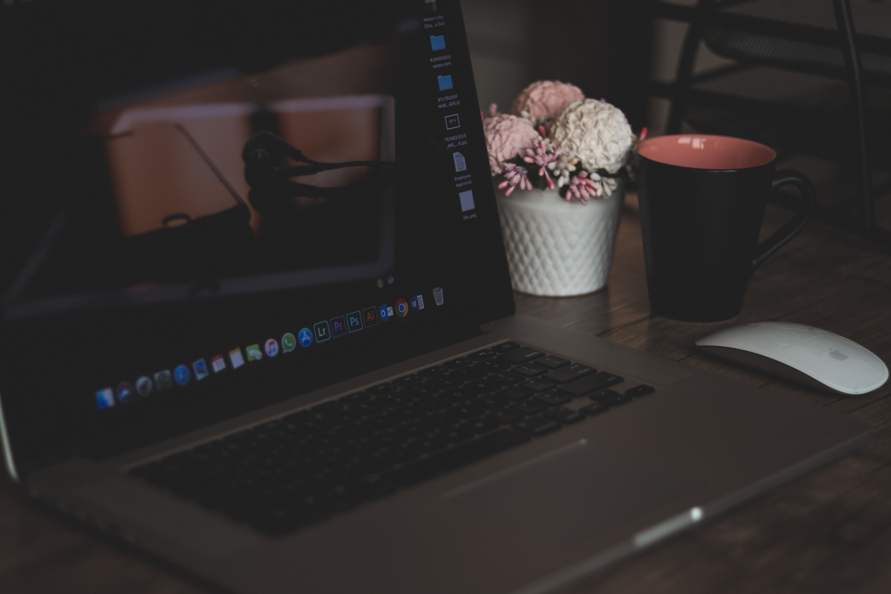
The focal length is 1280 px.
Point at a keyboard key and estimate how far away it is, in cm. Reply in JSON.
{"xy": [456, 457], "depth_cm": 61.5}
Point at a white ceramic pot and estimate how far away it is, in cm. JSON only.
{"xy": [559, 240], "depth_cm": 83.1}
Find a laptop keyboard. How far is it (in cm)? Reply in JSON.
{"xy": [387, 437], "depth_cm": 62.5}
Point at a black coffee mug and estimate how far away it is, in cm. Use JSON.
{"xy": [707, 220], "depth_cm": 77.2}
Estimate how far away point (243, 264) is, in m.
0.673
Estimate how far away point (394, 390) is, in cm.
67.1
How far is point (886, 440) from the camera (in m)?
0.660
